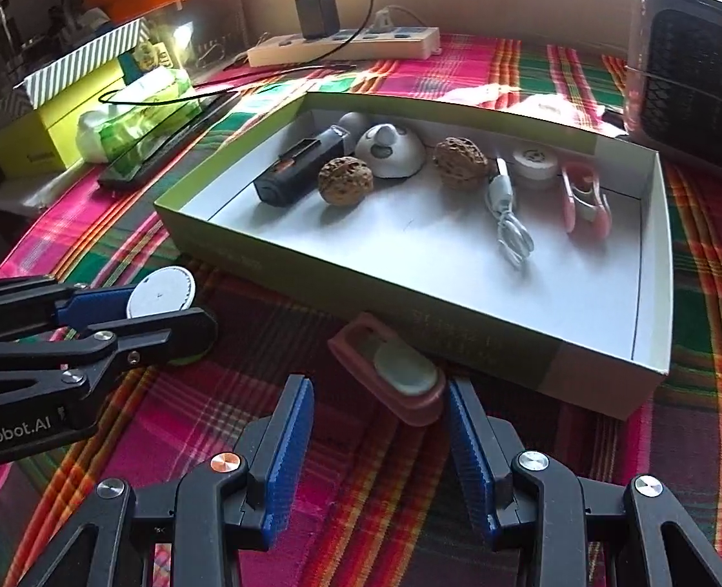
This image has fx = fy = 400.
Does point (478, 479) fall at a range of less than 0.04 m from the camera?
No.
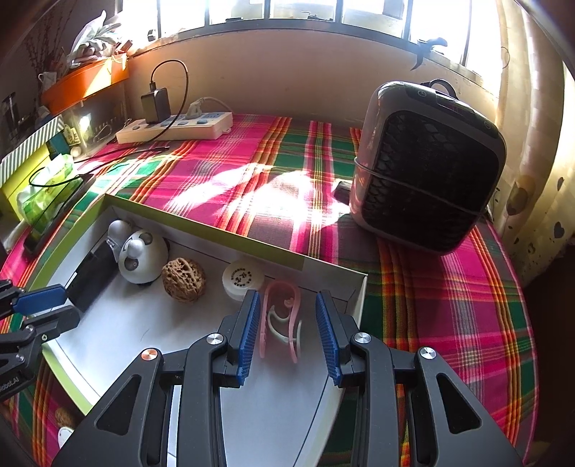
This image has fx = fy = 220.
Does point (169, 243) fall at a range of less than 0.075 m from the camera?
No.
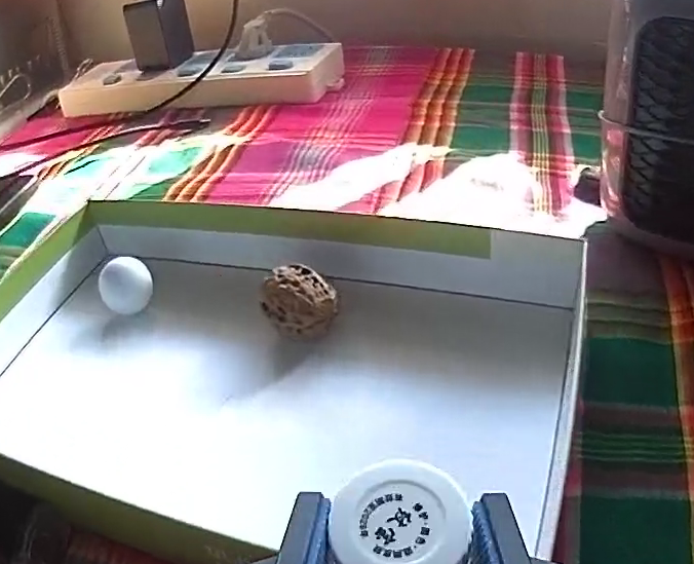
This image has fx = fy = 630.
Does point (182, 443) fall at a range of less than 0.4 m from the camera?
Yes.
